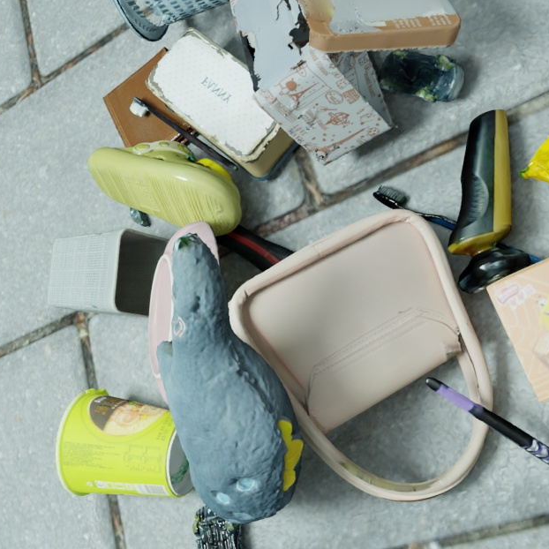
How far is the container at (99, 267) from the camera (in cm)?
89.9
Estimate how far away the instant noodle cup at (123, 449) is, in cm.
82.9
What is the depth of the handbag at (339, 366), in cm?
69.0
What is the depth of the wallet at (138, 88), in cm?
94.5
